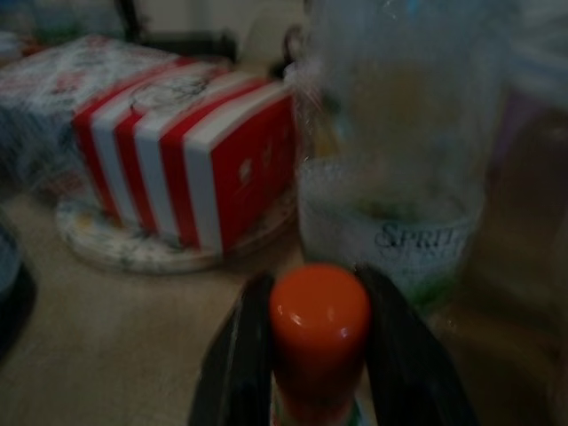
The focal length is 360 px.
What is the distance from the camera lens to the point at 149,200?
0.23 m

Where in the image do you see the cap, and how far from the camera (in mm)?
[319, 320], 75 mm

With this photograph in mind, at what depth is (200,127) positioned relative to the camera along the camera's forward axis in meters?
0.20

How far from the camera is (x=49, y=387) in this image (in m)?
0.18

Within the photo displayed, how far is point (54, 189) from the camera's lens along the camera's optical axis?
0.893 feet

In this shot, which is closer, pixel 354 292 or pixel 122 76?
pixel 354 292

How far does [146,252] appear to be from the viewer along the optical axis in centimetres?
24.1

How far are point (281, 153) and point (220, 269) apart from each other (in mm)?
95

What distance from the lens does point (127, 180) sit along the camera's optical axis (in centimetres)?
22.8

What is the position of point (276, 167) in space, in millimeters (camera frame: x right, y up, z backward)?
(-5, 31, -267)

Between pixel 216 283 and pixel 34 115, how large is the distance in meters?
0.16

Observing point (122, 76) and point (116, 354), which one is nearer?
point (116, 354)

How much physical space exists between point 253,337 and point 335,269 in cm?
2.8

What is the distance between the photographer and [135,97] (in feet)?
0.78

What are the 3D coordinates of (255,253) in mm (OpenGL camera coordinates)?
(-19, -31, -251)

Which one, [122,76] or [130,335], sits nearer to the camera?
[130,335]

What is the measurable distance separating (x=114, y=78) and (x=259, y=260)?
174 millimetres

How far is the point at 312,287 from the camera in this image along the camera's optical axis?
8.3 cm

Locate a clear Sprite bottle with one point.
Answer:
(390, 177)
